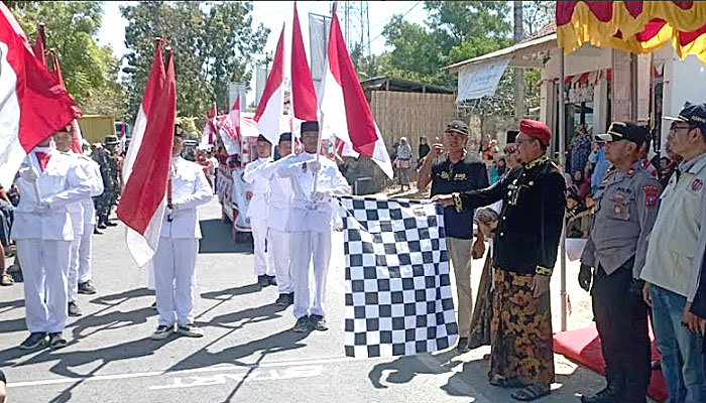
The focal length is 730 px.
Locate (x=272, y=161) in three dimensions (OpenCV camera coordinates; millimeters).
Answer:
(-906, -450, 8203)

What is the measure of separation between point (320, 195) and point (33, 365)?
9.46 ft

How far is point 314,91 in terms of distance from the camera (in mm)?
7527

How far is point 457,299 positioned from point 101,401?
10.8 feet

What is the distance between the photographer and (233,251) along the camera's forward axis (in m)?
12.4

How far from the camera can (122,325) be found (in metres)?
7.34

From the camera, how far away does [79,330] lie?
23.4ft

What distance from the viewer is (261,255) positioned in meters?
9.34

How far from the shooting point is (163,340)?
670cm

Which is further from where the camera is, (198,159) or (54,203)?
(198,159)

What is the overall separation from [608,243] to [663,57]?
579 cm

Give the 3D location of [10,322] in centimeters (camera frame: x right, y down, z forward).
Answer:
(-349, 124, 741)

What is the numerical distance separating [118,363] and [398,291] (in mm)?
2526

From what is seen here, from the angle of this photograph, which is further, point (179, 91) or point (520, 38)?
point (179, 91)

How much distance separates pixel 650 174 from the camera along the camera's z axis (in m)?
4.68

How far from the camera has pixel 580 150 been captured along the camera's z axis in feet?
42.0

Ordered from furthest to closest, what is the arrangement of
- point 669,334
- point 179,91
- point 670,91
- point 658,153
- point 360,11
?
point 179,91
point 360,11
point 670,91
point 658,153
point 669,334

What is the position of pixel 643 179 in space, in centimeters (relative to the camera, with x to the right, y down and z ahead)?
(185, -14, 461)

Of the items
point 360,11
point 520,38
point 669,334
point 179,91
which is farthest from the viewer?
point 179,91

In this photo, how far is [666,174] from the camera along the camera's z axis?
16.8 feet

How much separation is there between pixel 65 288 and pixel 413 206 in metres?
3.28

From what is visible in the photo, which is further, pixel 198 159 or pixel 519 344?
pixel 198 159

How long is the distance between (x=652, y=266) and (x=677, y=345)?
1.97 feet
